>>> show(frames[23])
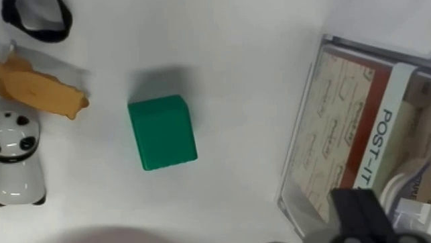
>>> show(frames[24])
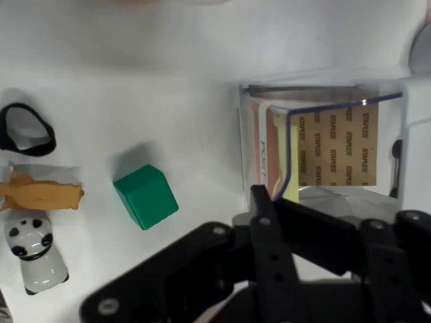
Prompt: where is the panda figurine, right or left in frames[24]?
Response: left

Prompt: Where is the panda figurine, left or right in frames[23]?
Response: left

